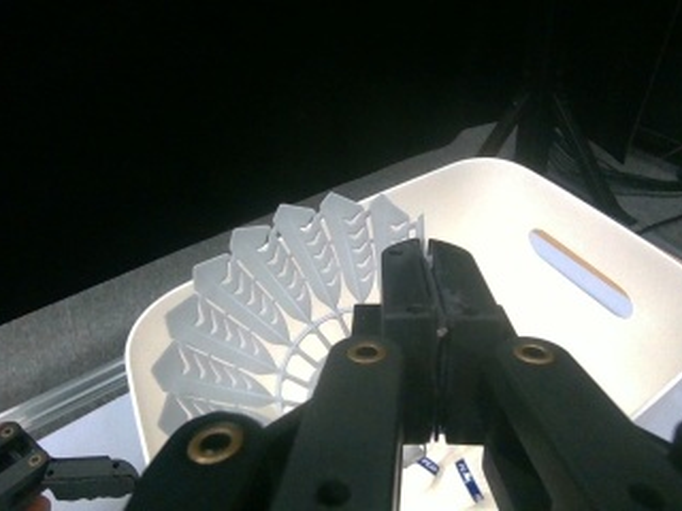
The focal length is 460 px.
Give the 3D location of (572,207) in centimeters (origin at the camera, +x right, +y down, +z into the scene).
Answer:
(14.0, -2.9, 27.0)

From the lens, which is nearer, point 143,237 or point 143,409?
point 143,409

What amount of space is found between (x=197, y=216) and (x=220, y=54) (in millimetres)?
442

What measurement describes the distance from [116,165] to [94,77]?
0.669 feet

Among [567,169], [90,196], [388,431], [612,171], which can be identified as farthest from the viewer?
[567,169]

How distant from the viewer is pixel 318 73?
1.20 m

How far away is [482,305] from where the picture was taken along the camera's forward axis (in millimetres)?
82

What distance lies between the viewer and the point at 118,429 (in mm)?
379

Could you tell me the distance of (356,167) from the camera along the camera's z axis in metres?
1.43

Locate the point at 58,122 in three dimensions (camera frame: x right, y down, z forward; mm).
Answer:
(-601, -285, 1033)

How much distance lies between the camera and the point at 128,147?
1.12m

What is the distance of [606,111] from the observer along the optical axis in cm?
121.1

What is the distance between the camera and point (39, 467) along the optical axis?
0.22 m

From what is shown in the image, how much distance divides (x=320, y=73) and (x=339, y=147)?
23.2 centimetres

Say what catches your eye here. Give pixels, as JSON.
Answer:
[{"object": "shuttlecock", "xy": [278, 309]}]

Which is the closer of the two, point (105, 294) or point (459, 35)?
point (459, 35)

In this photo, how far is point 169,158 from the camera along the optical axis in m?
1.18

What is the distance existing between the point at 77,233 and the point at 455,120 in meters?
1.11
